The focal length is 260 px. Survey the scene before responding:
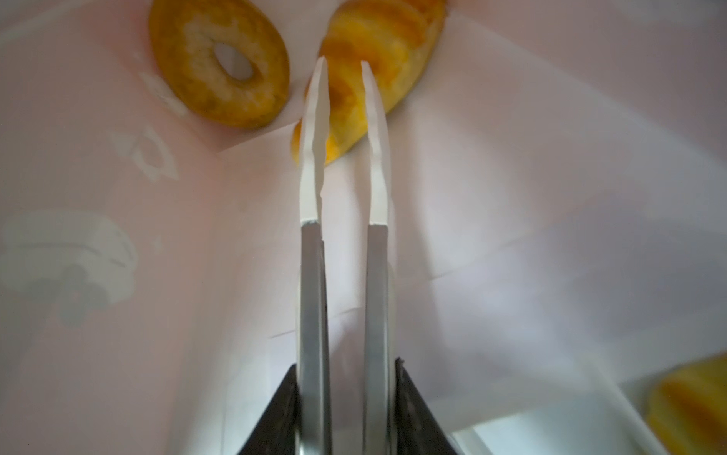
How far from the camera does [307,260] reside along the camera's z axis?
0.09 meters

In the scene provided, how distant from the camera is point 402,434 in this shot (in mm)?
77

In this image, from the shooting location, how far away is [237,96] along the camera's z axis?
182mm

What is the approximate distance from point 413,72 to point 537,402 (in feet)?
0.64

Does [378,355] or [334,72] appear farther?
[334,72]

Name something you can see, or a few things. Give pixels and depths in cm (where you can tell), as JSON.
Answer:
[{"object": "doughnut", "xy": [221, 59]}, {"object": "croissant", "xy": [378, 39], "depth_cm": 15.8}]

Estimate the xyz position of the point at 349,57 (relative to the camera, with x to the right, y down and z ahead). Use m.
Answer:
(-0.009, -0.097, 0.158)

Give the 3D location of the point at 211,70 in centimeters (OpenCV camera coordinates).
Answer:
(-10.2, -9.8, 16.7)

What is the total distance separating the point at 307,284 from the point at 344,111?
0.356ft

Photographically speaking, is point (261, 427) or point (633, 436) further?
point (633, 436)

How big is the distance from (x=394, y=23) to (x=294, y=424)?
19.4cm

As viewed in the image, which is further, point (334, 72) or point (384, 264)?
point (334, 72)

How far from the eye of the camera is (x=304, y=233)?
97 millimetres

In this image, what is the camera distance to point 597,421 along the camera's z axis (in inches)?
5.40

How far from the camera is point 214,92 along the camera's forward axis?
6.85 inches

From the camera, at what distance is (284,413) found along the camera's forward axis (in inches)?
2.69

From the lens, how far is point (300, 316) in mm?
86

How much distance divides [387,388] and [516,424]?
0.11 meters
